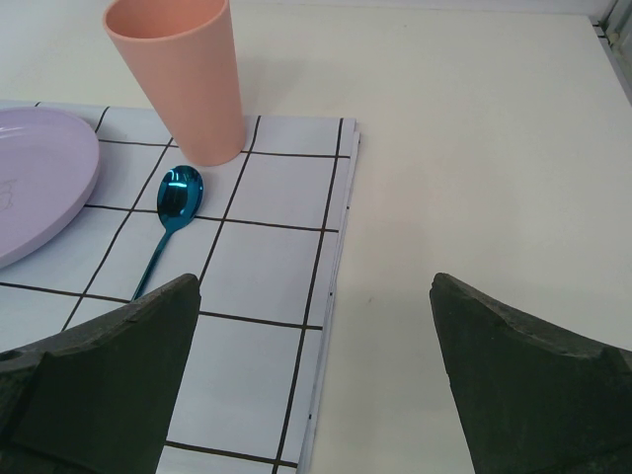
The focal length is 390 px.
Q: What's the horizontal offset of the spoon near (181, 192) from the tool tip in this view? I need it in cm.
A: 11 cm to the left
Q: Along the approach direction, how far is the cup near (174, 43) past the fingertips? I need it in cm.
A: approx. 17 cm
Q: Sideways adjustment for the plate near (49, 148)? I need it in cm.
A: 26 cm to the left
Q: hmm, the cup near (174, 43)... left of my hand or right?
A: left
